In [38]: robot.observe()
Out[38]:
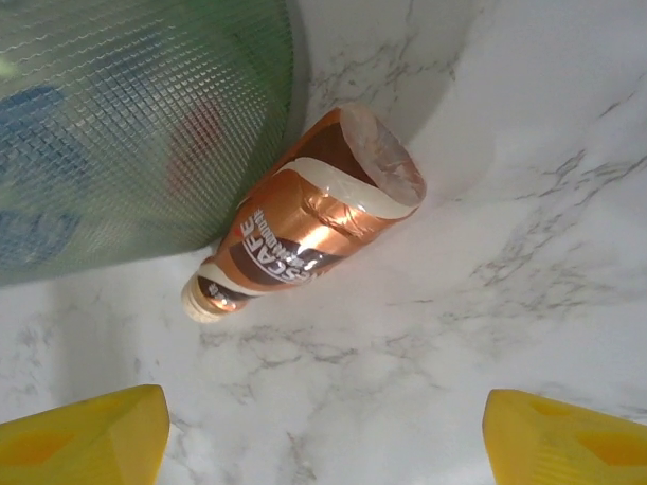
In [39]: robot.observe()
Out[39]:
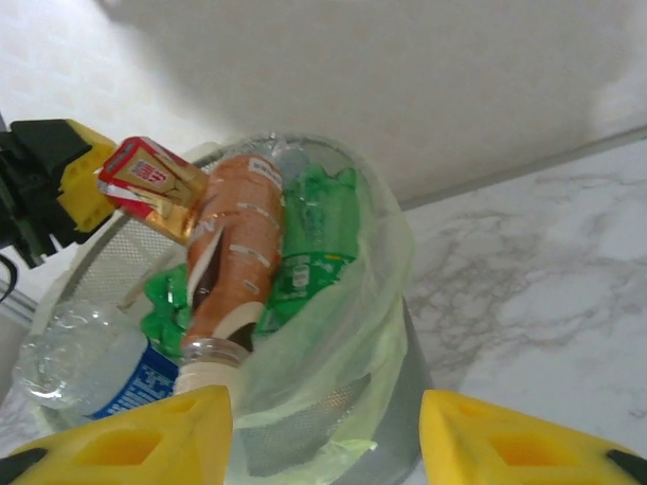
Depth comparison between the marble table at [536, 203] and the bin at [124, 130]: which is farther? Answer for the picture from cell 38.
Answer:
The marble table
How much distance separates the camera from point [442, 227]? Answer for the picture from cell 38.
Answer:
~20.8cm
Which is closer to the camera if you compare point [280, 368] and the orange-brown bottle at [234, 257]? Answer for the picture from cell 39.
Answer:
Point [280, 368]
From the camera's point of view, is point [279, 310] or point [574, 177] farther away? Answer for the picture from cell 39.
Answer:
Point [574, 177]
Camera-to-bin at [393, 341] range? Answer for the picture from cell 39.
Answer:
~24.9cm
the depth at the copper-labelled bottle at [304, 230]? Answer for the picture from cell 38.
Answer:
~18.0cm
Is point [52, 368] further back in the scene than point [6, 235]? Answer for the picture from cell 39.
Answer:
Nope
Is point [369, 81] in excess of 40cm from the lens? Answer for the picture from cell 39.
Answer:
Yep
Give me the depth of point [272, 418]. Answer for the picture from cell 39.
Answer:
~19.0cm
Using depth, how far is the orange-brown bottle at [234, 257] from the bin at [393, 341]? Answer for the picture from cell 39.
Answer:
~10.6cm
